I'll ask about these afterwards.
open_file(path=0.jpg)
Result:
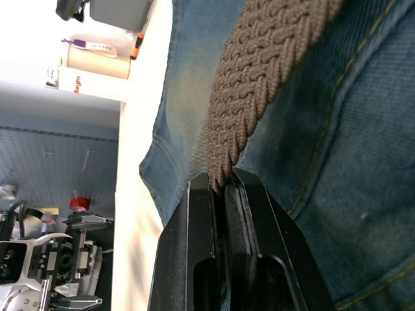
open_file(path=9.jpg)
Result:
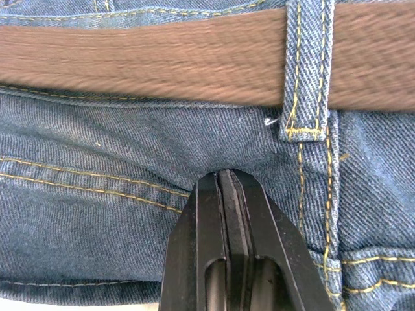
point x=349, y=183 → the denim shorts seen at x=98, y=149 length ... 9 centimeters
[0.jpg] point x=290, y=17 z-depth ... 7 centimeters
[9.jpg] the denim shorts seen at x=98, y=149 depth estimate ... 10 centimeters
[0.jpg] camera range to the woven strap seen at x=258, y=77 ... 7 centimeters
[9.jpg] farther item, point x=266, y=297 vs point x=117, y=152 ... point x=117, y=152
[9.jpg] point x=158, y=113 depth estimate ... 9 centimeters
